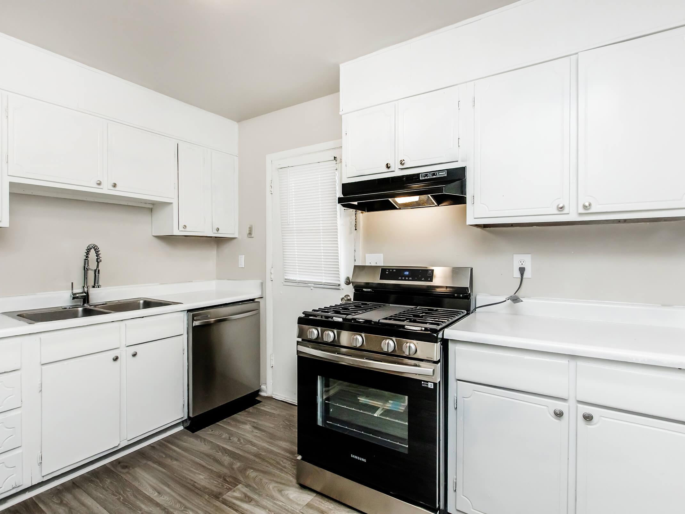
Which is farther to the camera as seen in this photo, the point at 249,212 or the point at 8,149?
the point at 249,212

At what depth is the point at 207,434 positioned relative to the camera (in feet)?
8.60

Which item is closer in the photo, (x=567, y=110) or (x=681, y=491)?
(x=681, y=491)

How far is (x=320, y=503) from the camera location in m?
1.92

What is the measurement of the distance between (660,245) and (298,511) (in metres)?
2.27

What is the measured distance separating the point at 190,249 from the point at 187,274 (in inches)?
9.7

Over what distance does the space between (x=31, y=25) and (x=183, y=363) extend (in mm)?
2267

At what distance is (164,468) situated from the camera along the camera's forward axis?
7.24 ft

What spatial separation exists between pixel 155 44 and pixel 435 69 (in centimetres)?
172

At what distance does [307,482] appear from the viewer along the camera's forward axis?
2019mm

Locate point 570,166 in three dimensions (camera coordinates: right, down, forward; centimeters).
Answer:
(110, -44, 172)

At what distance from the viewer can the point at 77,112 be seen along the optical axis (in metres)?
2.40

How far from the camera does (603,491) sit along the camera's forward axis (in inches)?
54.9

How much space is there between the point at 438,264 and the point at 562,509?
1.38 metres

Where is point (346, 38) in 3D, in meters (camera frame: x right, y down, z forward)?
(0.03, -1.33, 2.17)

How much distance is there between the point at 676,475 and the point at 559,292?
3.04ft

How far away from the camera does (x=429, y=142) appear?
2.11 meters

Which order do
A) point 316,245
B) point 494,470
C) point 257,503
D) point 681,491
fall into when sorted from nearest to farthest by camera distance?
point 681,491, point 494,470, point 257,503, point 316,245

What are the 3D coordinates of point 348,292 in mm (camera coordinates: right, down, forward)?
(46, 282, 2822)

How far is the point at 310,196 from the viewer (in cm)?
302

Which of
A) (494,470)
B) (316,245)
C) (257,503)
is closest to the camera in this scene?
(494,470)

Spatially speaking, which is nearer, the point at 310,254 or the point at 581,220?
the point at 581,220

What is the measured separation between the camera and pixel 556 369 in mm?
1475
